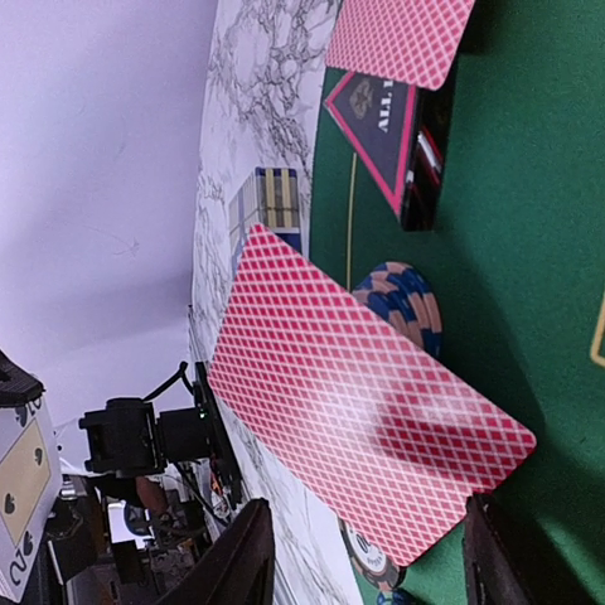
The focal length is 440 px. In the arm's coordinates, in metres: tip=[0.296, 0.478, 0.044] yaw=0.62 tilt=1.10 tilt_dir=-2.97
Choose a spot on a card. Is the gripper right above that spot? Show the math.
Card: at (373, 425)
Where the gripper would land: (414, 505)
Gap right in the image ~ -0.008 m
Gap up in the image ~ 0.020 m
Image right, in the arm's axes = (cos(yaw), sin(yaw)) = (cos(0.62), sin(0.62)) = (0.814, 0.581)
Image up, in the arm's axes = (-sin(yaw), cos(yaw)) = (-0.581, 0.814)
Move = gap right * image right + gap up * image up = -0.008 * (0.814, 0.581) + 0.020 * (-0.581, 0.814) = (-0.018, 0.012) m
New position = tip + move = (0.296, 0.478) + (-0.018, 0.012) = (0.278, 0.490) m
Distance to move = sqrt((-0.018)**2 + 0.012**2) = 0.022 m
Lined up (within 0.02 m)? 0.022 >= 0.02, so no
